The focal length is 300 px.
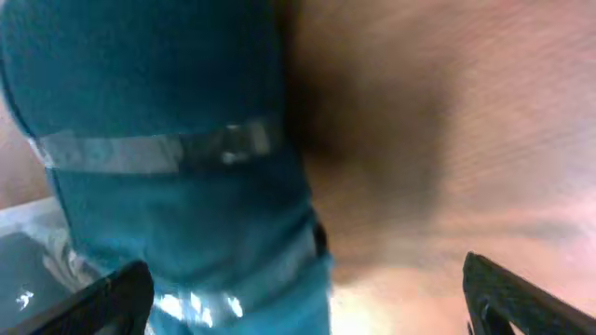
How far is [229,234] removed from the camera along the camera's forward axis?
0.365 feet

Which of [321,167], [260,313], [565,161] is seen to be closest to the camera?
[565,161]

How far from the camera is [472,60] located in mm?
102

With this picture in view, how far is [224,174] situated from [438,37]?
9.0cm

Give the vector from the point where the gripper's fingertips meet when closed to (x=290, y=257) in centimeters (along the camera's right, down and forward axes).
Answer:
(-0.2, 0.2, 2.8)

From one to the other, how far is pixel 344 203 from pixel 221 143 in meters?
0.068

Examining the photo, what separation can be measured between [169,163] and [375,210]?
9.0cm

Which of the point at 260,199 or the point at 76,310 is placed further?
the point at 260,199

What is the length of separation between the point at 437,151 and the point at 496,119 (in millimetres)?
22

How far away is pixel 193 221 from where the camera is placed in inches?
4.23

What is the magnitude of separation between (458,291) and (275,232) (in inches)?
2.55

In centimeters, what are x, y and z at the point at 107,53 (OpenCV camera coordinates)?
(-6.1, -3.7, 9.7)

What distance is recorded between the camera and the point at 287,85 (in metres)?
0.142

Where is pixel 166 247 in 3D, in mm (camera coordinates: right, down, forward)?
(-46, 29, 108)

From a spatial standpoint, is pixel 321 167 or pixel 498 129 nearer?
pixel 498 129

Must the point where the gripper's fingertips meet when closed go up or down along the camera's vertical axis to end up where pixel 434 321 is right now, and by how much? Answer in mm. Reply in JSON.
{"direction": "down", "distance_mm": 38}

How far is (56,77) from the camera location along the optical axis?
10.3 cm

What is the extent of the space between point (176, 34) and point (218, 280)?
87 mm

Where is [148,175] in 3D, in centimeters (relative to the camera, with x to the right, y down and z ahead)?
(-5.2, 0.3, 10.6)

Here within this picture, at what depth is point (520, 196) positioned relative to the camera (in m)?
0.108

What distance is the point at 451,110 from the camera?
11.0 centimetres

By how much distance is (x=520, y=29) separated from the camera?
9.3 cm

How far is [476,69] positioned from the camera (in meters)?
0.102

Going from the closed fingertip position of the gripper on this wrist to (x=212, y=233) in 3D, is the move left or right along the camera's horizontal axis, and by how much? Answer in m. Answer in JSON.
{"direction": "left", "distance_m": 0.030}

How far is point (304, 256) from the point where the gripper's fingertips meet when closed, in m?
0.032

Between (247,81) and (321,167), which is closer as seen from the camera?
(247,81)

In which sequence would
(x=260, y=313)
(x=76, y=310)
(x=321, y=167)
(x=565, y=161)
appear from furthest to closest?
(x=321, y=167) → (x=260, y=313) → (x=565, y=161) → (x=76, y=310)
